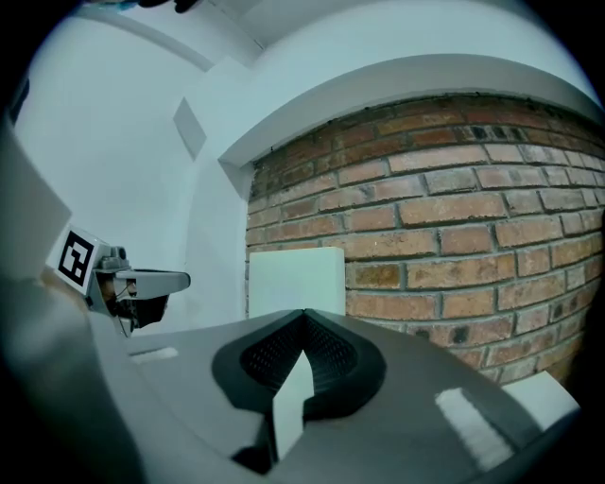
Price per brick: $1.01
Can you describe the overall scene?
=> A wide-angle camera looks over a grey gripper with black ridged fingers toward an exposed brick wall. Plain white walls surround the brick, and a pale flat-sided object stands in front of it. Another device carrying a printed marker is on the left.
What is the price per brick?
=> $1.01
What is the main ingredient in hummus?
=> Chickpeas
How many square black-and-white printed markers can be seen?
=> There is one square black-and-white marker.
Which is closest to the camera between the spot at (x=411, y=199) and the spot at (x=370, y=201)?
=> spot at (x=411, y=199)
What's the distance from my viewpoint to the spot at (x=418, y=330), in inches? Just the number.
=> 7.7
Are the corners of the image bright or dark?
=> The corners are dark, as the wide-angle view fades to black at the edges.
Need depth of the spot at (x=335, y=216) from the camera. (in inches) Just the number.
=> 12.8
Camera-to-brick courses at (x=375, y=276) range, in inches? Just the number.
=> 10.1
